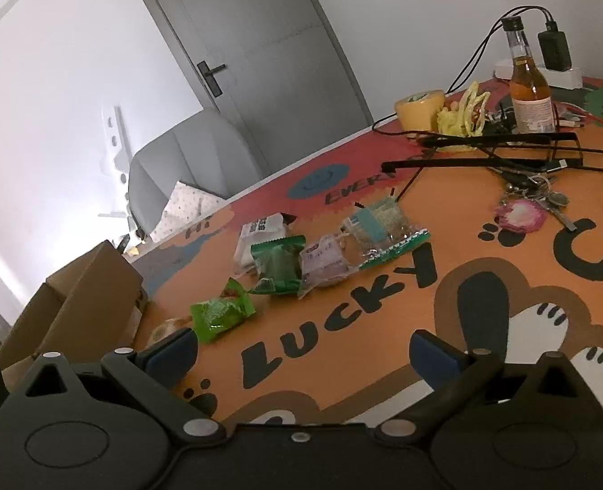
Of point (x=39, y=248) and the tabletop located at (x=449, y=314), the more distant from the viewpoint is point (x=39, y=248).
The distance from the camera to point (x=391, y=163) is fifteen inches.
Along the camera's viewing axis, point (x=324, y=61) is seventy inches out.
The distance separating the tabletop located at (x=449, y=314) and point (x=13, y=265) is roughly one hundred sixteen inches.
